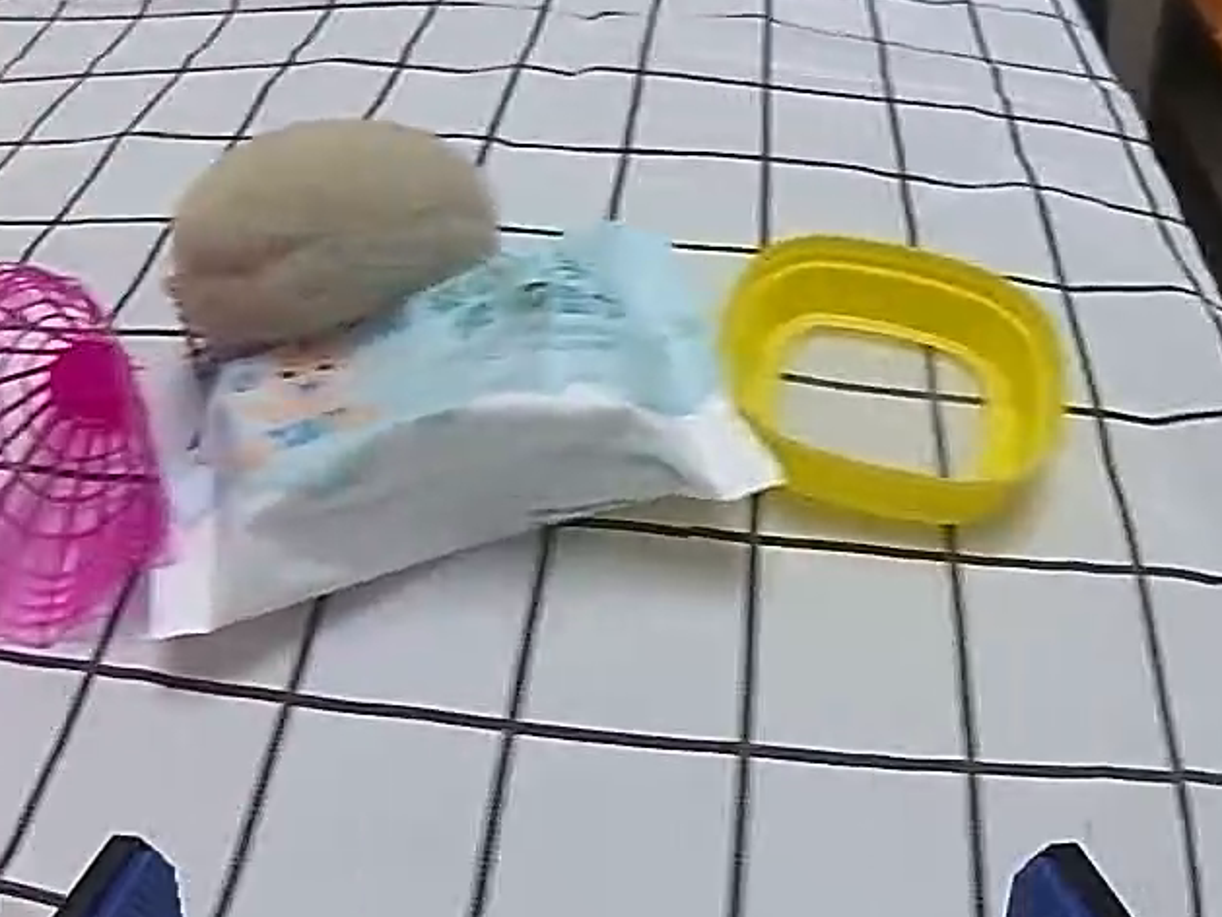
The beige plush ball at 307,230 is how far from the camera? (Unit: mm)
207
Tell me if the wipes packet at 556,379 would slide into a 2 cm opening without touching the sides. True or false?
false
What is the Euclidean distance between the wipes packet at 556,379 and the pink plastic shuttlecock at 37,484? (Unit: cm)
11.3
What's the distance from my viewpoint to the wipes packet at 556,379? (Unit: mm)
200
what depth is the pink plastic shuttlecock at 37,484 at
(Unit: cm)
22.8
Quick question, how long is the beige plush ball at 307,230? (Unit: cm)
6.3
